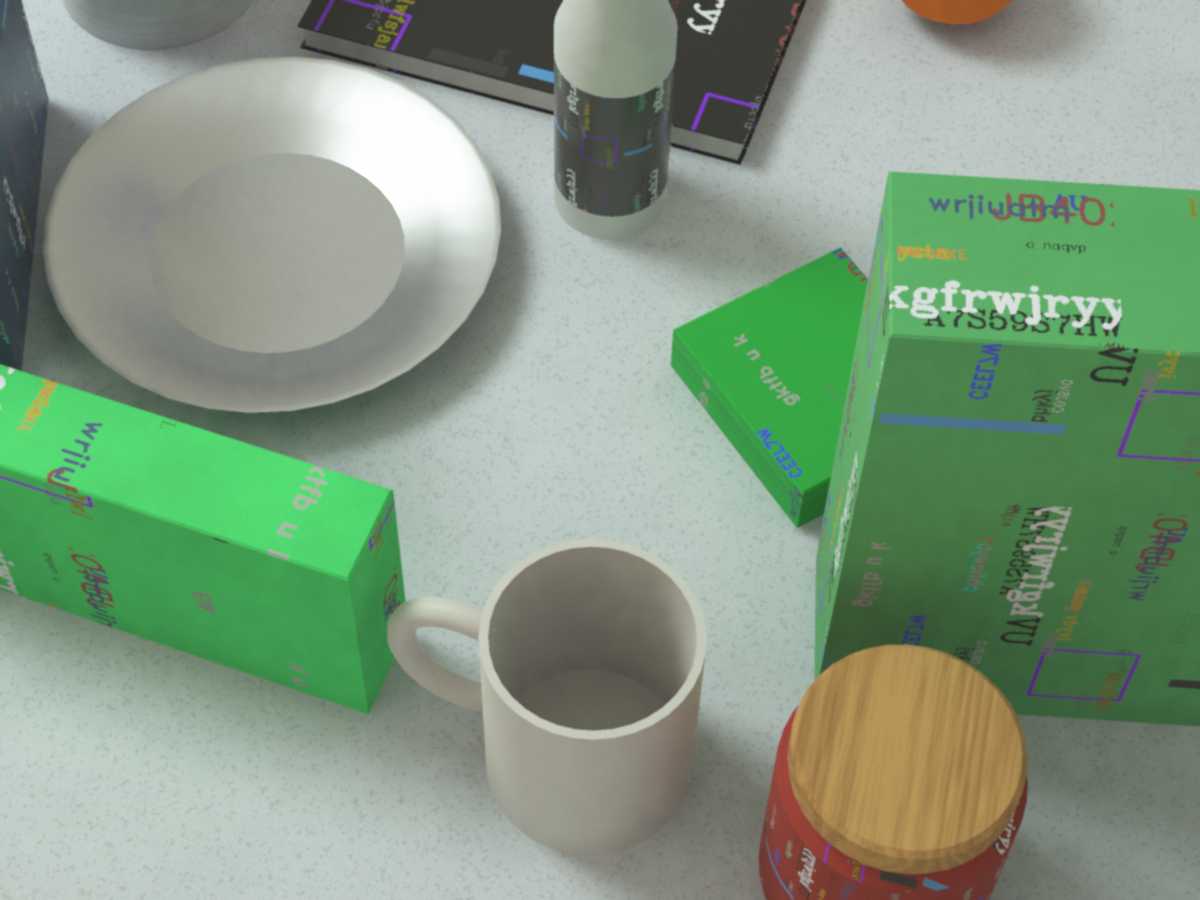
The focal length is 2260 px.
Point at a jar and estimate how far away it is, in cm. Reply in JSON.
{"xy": [894, 783], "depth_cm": 68.7}
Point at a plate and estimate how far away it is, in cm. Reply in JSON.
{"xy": [272, 234], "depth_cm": 92.1}
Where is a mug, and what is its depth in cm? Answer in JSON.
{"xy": [577, 671], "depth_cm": 81.3}
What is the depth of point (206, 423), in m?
0.87
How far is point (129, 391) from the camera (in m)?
0.88
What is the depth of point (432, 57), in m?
0.96
